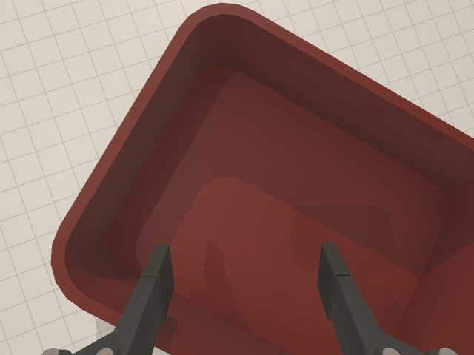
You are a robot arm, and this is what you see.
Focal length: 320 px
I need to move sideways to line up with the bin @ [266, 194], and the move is 0.6 inches right.
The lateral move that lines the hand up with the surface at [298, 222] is 1.4 inches right.
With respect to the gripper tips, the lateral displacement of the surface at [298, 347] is 1.4 inches right.
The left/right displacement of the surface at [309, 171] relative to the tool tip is 1.8 inches right.
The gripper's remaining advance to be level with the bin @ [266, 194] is 2.9 inches.
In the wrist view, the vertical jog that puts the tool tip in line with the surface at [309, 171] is 0.4 inches up.
